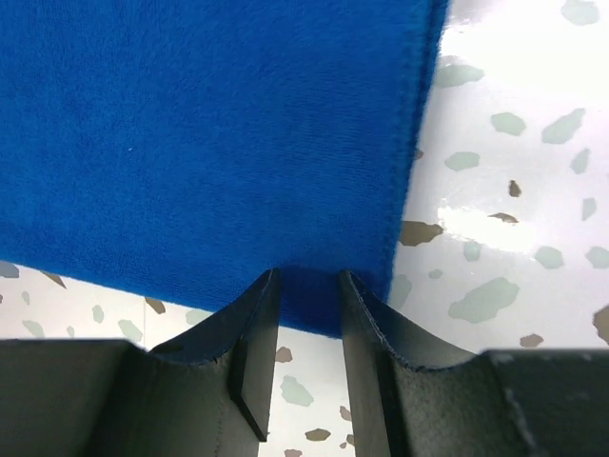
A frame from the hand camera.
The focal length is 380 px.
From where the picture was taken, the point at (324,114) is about 13 cm away.
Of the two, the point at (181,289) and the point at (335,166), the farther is the point at (181,289).
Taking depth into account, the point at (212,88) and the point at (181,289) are 9 cm apart.
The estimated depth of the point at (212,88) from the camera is 14 cm.
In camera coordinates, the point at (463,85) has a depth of 13 cm.
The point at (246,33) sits 13 cm from the camera.
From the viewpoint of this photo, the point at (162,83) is 14 cm away.
